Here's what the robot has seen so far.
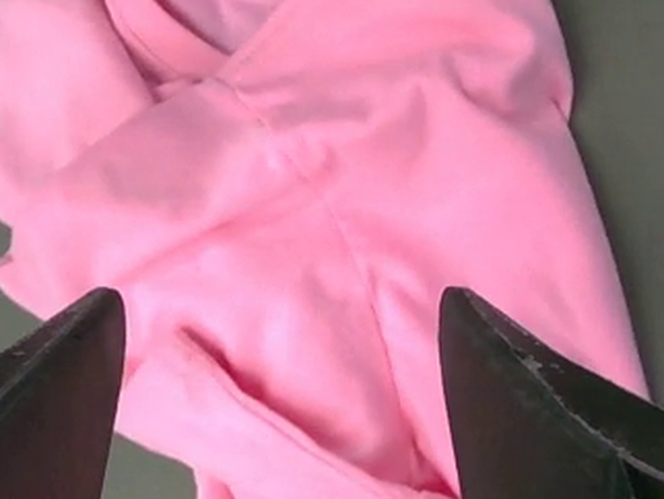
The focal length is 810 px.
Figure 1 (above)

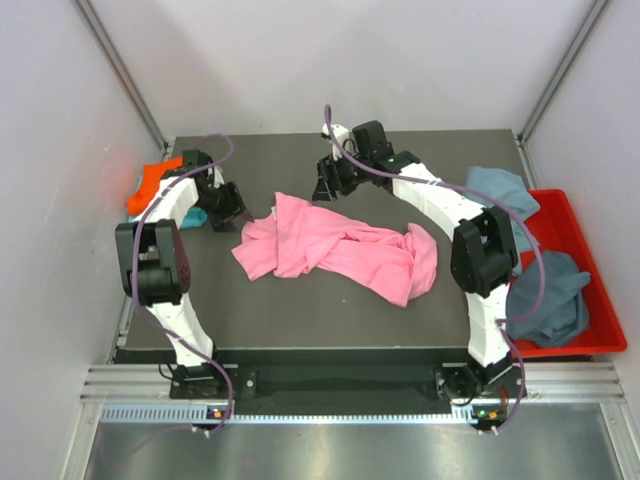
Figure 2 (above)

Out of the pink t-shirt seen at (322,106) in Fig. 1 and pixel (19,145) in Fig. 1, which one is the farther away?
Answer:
pixel (19,145) in Fig. 1
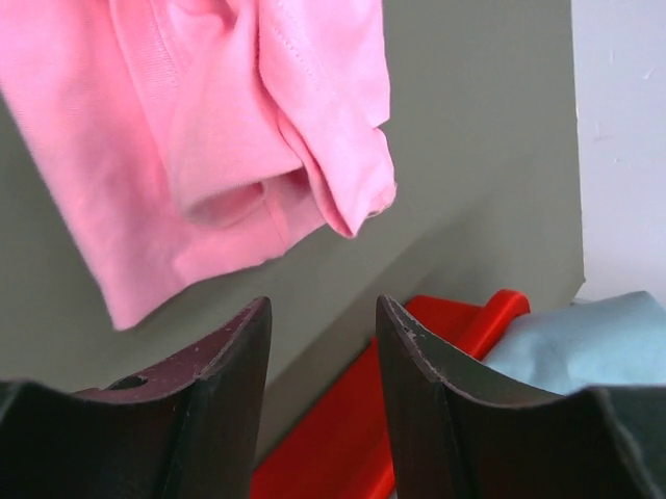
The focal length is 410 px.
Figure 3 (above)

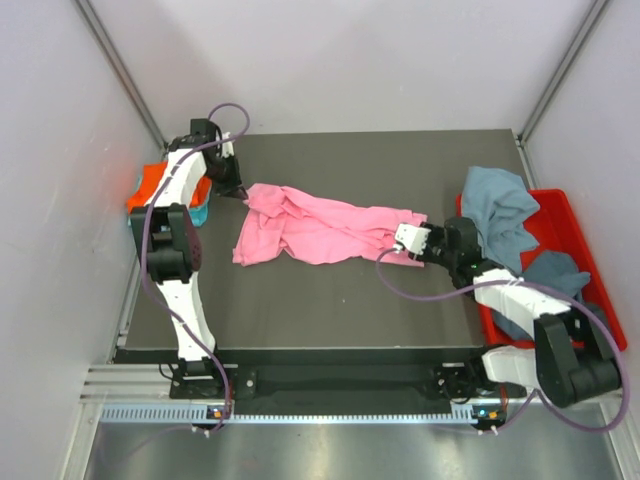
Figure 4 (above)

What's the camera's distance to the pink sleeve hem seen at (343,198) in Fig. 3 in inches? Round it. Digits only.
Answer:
6
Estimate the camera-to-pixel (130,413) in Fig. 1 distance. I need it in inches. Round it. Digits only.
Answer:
12
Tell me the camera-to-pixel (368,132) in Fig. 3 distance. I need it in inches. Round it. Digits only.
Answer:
7
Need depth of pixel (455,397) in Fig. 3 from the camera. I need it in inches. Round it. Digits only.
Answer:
3
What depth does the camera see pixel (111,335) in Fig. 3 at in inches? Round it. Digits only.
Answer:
6
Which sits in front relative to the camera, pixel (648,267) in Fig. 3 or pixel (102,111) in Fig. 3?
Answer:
pixel (102,111) in Fig. 3
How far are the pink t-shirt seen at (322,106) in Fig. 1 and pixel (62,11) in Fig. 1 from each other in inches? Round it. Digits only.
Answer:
5
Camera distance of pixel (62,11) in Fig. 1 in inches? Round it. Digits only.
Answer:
13
